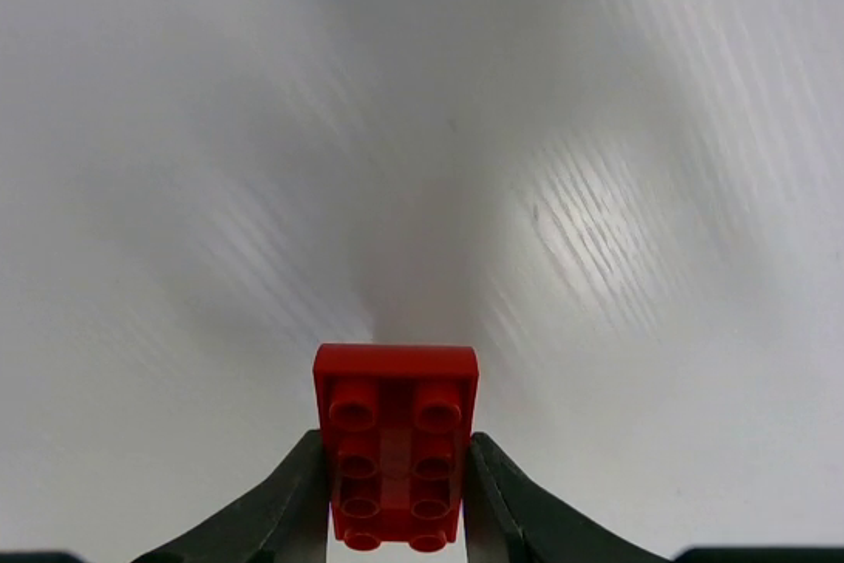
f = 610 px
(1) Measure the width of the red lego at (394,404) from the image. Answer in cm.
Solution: 3.1cm
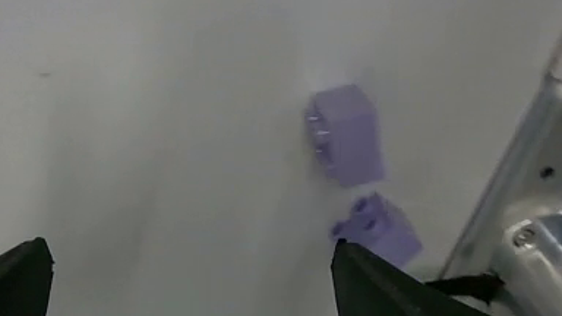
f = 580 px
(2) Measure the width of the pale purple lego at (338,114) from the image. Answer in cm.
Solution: 2.7cm
